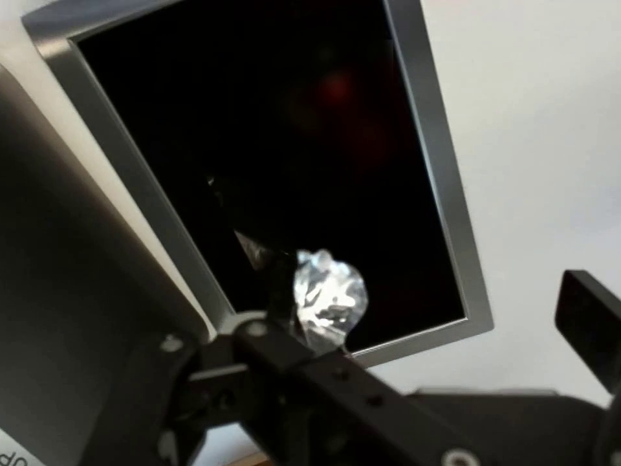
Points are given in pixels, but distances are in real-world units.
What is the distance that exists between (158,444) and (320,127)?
207mm

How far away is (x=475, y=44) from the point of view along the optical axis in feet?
0.796

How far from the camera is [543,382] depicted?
1.202 ft

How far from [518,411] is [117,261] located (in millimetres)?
240

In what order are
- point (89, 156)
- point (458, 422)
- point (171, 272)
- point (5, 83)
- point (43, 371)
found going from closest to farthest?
point (458, 422)
point (43, 371)
point (5, 83)
point (89, 156)
point (171, 272)

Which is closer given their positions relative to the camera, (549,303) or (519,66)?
(519,66)

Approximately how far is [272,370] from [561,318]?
10.6 cm

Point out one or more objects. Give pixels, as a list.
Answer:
- wrapper (330, 298)

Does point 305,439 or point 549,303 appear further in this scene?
point 549,303

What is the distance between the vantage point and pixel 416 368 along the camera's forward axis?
35.6 cm

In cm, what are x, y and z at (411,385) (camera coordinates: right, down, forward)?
(7.9, 11.9, 36.5)

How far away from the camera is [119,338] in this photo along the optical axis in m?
0.261

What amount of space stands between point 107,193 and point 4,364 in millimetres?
116

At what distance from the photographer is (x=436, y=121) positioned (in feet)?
0.856

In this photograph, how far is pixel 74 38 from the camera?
0.792 ft

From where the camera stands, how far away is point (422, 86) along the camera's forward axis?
0.251 metres

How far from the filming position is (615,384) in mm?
124

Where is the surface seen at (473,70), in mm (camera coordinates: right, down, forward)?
(87, -87, 249)
